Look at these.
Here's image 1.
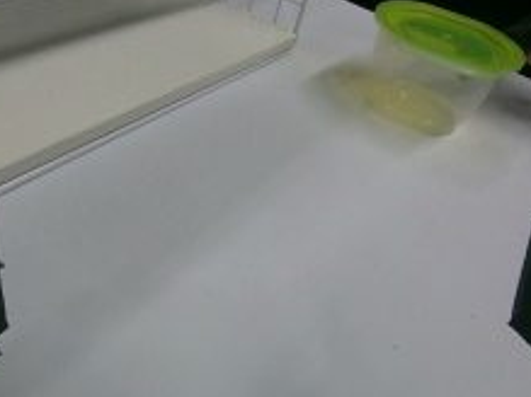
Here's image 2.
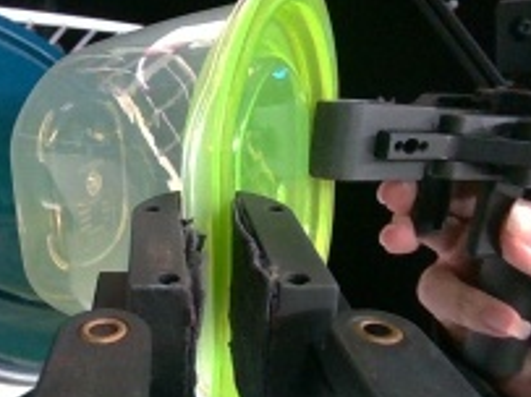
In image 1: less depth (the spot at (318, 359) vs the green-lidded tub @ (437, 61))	the spot at (318, 359)
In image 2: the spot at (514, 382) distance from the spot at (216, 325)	8 inches
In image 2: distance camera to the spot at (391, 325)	3 inches
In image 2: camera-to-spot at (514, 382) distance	10 inches
